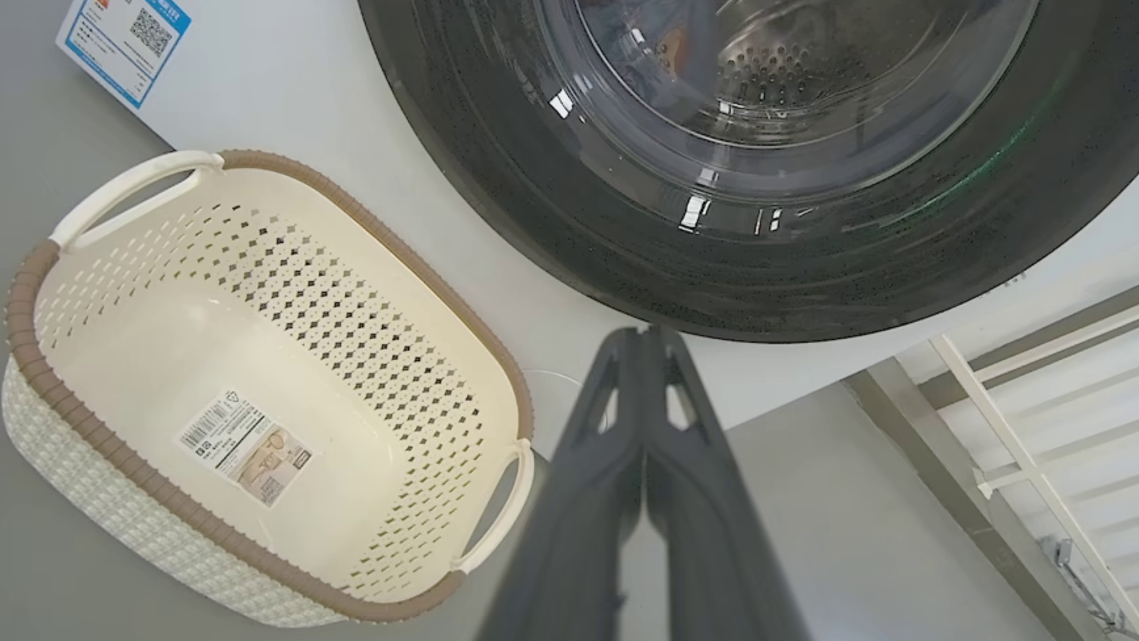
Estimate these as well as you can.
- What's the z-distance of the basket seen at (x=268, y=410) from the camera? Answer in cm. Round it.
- 48 cm
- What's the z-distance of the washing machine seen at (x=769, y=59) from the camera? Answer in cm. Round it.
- 42 cm
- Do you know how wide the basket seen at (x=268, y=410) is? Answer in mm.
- 290 mm
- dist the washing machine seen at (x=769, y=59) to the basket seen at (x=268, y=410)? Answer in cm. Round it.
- 44 cm
